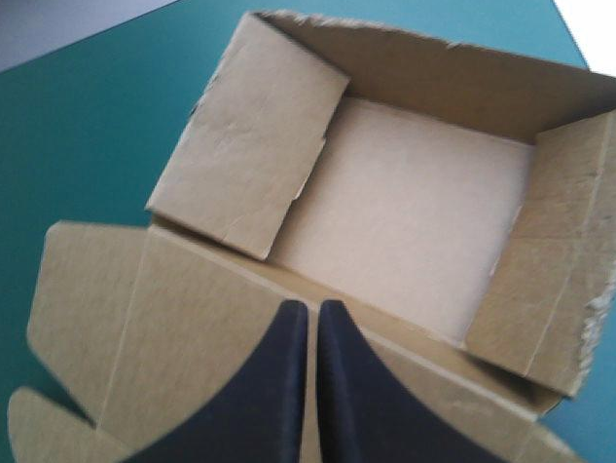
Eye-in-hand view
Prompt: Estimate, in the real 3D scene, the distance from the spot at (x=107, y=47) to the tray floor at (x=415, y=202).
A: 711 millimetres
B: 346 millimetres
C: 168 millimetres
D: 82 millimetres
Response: B: 346 millimetres

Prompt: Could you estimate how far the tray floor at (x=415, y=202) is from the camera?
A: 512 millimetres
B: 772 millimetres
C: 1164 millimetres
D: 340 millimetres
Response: D: 340 millimetres

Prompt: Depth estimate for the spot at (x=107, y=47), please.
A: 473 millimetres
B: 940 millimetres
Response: A: 473 millimetres

